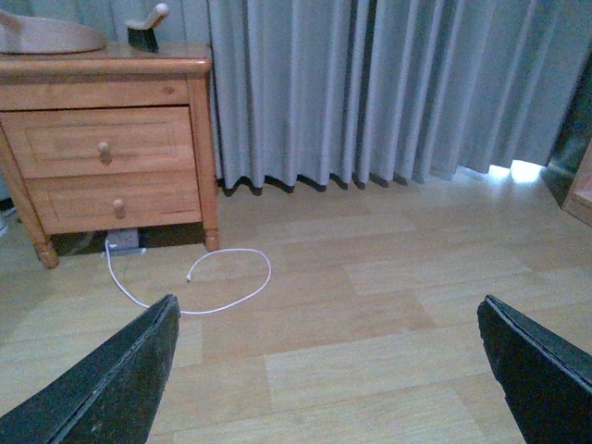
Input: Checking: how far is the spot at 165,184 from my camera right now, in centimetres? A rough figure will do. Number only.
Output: 93
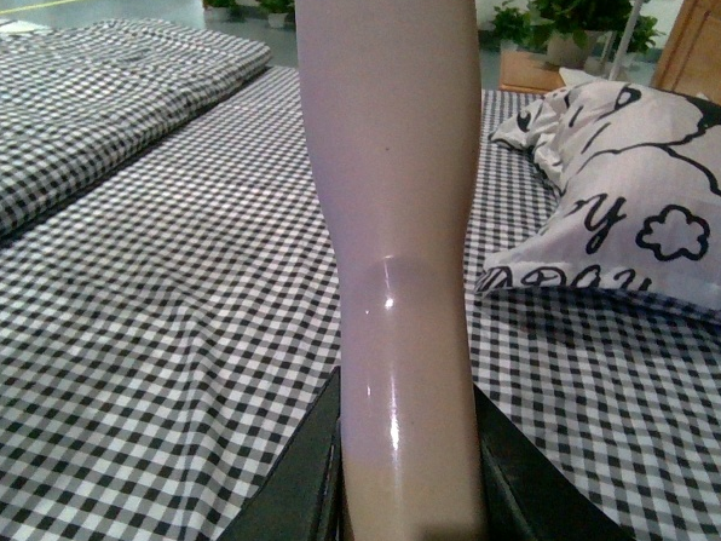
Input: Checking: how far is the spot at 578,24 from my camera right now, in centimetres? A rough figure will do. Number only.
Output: 150
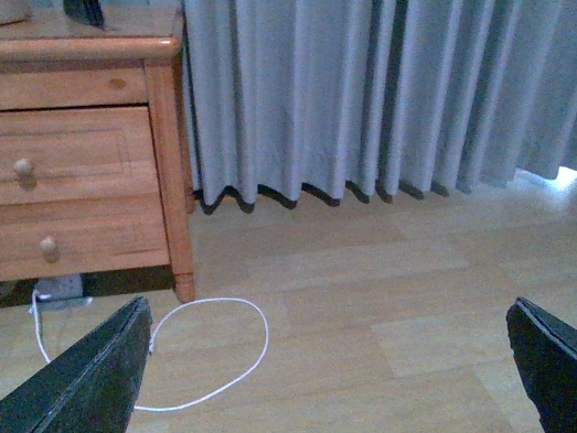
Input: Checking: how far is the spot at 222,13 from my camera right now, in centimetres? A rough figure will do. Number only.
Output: 91
